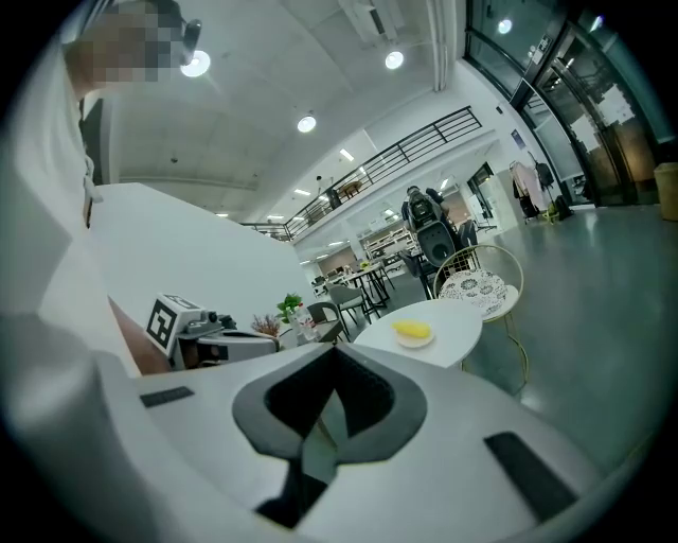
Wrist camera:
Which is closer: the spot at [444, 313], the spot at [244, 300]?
the spot at [444, 313]

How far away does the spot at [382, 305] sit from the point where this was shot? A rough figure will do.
2.8 m

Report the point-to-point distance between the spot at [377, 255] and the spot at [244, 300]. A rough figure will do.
3.9 m

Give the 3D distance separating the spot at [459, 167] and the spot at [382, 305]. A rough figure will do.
4.6 m

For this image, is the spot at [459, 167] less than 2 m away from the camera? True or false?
false

